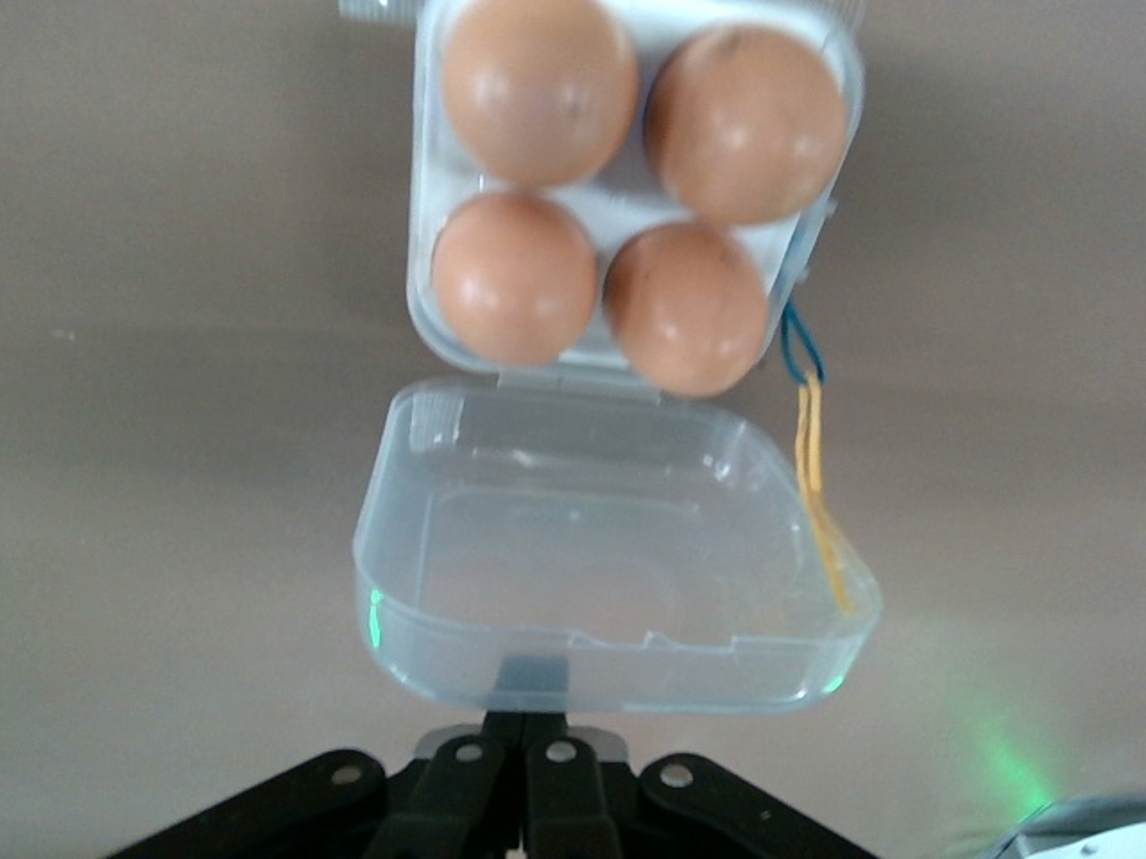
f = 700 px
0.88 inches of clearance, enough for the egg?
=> No
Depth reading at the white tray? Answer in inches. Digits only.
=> 7.1
